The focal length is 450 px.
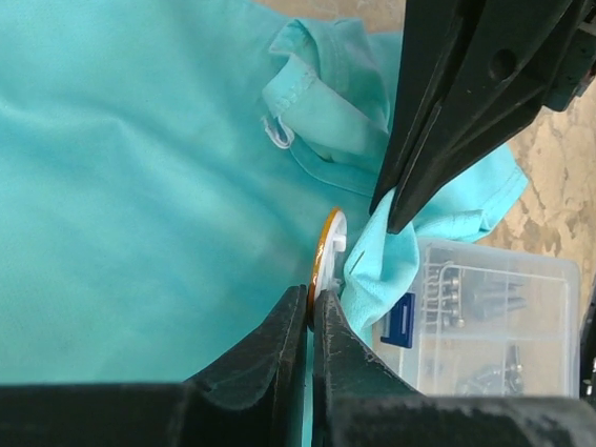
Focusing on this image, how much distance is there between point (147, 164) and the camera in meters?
0.20

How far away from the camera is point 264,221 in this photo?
212 mm

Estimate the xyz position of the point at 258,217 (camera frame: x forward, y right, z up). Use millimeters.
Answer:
(211, -18, 3)

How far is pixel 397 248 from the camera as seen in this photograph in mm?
190

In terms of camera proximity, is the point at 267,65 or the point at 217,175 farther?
the point at 267,65

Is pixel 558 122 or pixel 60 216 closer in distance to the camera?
pixel 60 216

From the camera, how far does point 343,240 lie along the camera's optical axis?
16.5 centimetres

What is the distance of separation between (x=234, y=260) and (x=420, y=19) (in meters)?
0.13

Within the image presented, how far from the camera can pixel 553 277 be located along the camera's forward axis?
0.870 feet

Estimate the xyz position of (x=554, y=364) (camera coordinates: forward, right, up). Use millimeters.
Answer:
(267, 159, -87)

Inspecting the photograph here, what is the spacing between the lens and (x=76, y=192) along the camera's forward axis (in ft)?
0.62

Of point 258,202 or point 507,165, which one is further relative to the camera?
point 507,165

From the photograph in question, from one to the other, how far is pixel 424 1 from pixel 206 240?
129mm

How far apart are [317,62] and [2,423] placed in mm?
209

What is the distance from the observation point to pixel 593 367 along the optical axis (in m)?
0.34

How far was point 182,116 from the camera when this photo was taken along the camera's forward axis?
209 mm

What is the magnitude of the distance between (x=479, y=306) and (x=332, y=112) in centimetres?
13.2
